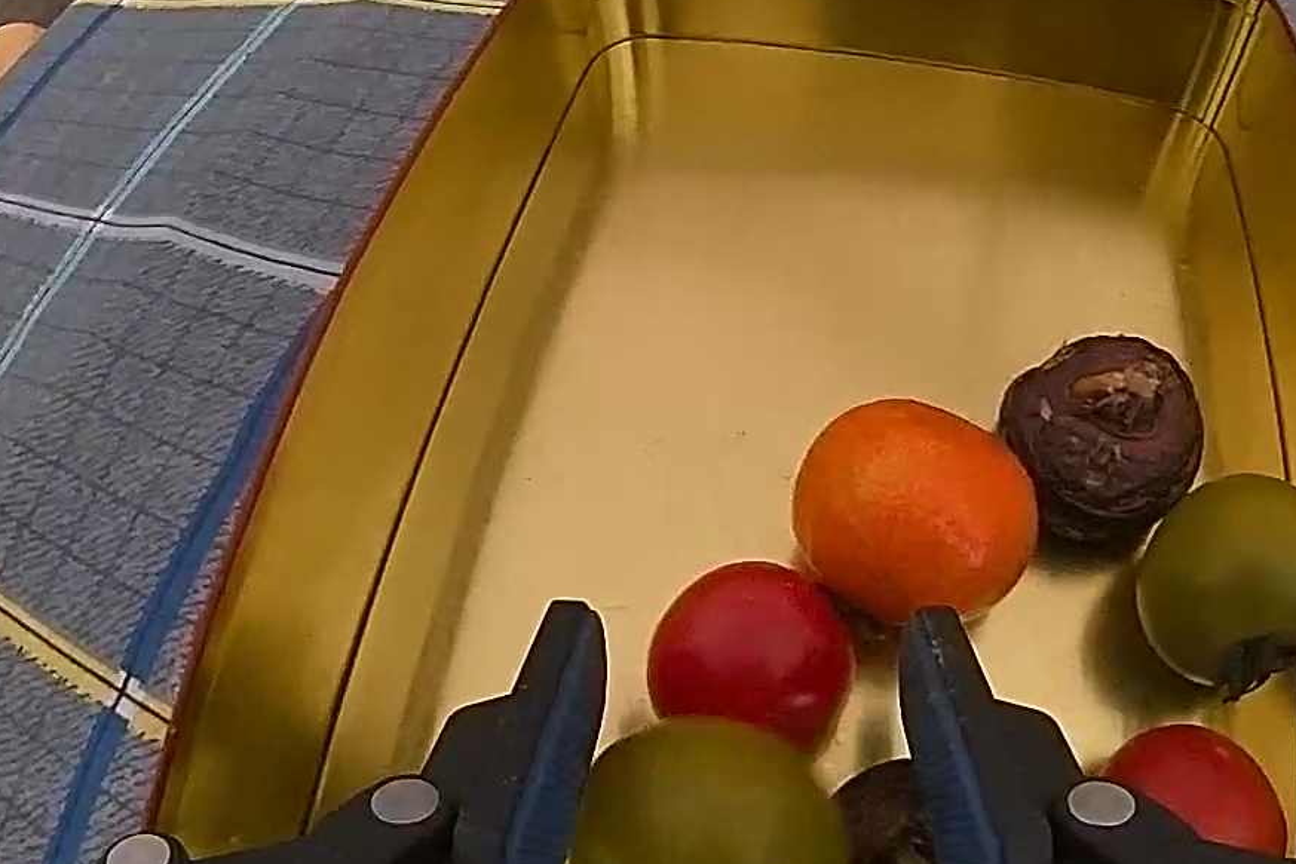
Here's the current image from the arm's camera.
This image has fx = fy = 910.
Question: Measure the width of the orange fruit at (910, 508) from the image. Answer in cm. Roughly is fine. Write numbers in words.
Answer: four centimetres

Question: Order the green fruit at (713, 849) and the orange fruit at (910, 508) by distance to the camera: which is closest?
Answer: the green fruit

